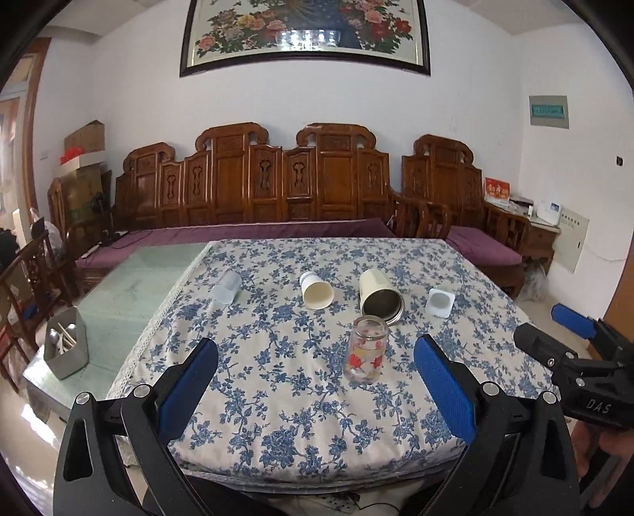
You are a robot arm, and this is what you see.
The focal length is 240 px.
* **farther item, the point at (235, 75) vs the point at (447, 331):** the point at (235, 75)
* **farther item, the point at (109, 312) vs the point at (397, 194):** the point at (397, 194)
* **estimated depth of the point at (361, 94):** 1.32 m
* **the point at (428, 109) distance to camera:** 1.34 m
